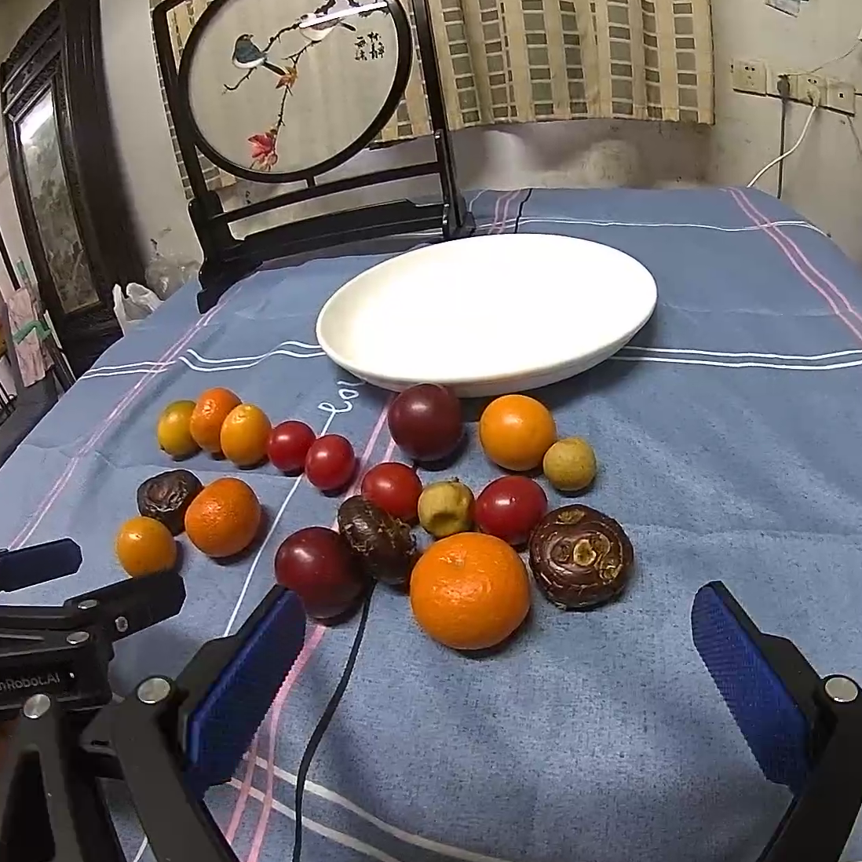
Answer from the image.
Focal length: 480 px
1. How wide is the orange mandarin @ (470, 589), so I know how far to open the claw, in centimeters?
approximately 4.5 cm
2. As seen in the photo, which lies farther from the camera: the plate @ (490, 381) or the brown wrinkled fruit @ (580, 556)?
the plate
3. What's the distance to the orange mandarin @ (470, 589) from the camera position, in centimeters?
approximately 16.2 cm
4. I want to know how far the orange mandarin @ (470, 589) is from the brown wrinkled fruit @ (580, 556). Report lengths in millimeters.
approximately 47 mm
